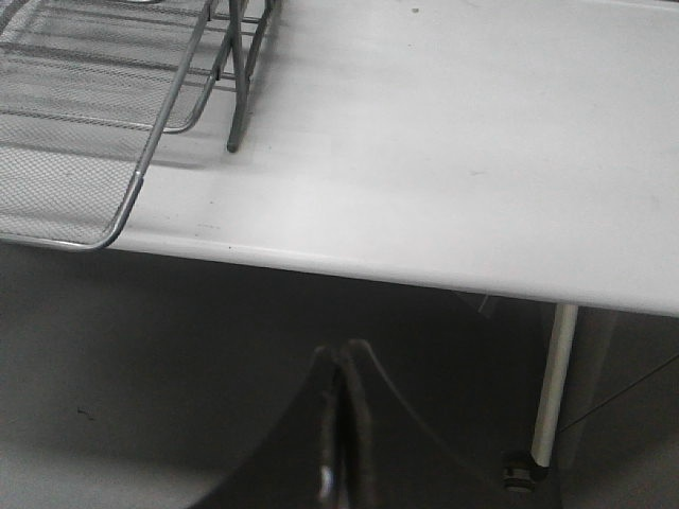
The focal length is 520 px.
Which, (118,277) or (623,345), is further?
(118,277)

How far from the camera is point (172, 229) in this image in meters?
0.455

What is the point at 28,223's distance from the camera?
1.485 feet

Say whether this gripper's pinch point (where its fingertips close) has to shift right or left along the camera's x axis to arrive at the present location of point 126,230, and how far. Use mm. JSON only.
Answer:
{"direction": "left", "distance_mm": 189}

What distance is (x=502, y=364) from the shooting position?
1.115 metres

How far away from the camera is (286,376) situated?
1098mm

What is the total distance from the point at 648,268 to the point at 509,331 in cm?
72.4

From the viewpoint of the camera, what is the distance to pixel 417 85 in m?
0.573

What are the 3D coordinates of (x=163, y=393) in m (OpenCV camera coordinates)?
(-0.369, 0.310, 1.075)

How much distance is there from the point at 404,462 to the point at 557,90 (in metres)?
0.589

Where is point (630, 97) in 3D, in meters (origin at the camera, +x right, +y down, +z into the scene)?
(0.315, -0.161, 0.575)

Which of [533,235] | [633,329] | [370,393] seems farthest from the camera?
[633,329]

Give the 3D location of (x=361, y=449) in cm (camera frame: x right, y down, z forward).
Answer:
(0.3, 3.0, 7.5)

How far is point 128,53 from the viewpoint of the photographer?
0.553 m

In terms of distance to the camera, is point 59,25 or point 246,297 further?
point 246,297

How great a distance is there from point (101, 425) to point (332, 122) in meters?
0.846

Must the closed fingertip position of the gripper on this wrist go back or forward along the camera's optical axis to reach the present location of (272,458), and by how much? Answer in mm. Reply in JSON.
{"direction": "back", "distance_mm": 45}

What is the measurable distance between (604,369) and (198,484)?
745 millimetres

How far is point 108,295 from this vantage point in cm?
117.5

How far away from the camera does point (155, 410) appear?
1.059 m

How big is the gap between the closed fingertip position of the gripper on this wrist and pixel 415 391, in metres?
1.017

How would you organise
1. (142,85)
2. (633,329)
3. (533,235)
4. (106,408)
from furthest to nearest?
1. (106,408)
2. (633,329)
3. (142,85)
4. (533,235)

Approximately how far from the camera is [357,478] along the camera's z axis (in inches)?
2.76

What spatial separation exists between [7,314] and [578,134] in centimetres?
119.6

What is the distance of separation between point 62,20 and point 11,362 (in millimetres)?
826

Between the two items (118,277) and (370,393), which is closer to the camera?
(370,393)

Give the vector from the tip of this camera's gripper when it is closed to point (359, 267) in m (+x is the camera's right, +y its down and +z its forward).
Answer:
(0.013, -0.011, 0.327)
